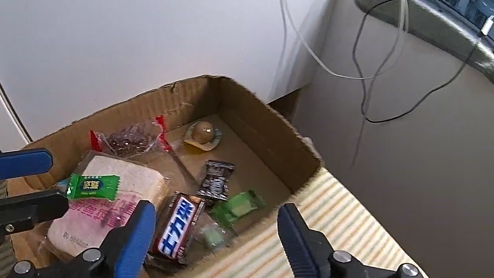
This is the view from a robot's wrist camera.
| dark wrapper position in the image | (217,181) |
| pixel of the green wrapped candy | (92,186) |
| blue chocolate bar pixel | (178,230) |
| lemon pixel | Not in view. |
